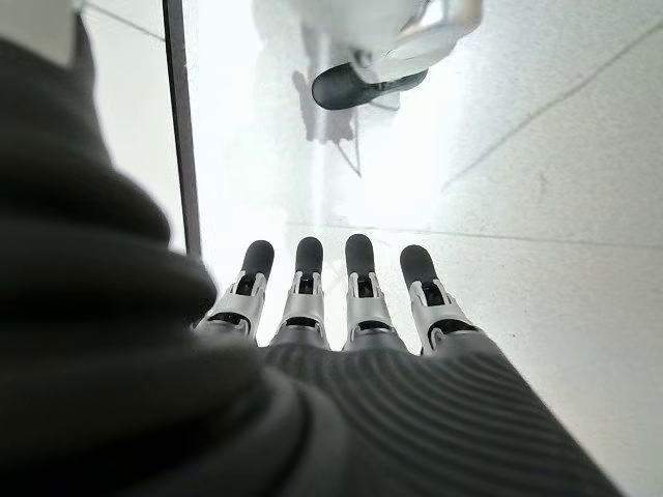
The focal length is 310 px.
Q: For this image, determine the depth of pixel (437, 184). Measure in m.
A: 0.494 m
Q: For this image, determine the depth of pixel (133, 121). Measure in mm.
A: 399 mm
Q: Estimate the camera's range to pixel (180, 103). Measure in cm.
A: 52.2 cm
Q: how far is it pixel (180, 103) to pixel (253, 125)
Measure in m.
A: 0.127 m
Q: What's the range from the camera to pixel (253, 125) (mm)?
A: 527 mm
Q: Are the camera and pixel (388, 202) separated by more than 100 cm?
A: No
